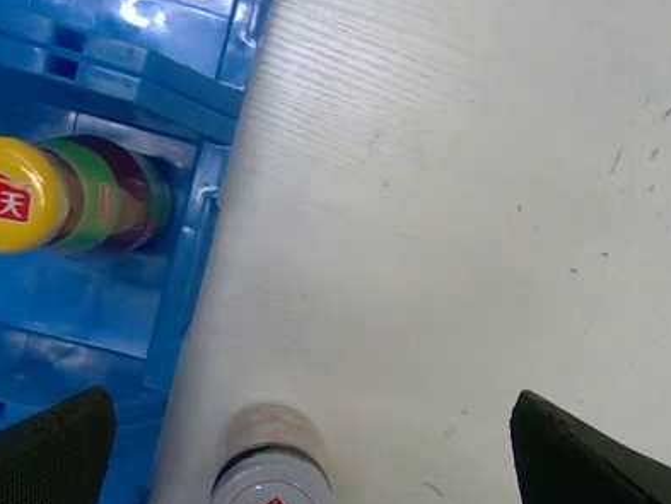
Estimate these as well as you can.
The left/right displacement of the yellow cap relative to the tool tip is 0.088 m left.
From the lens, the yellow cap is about 0.185 m away.
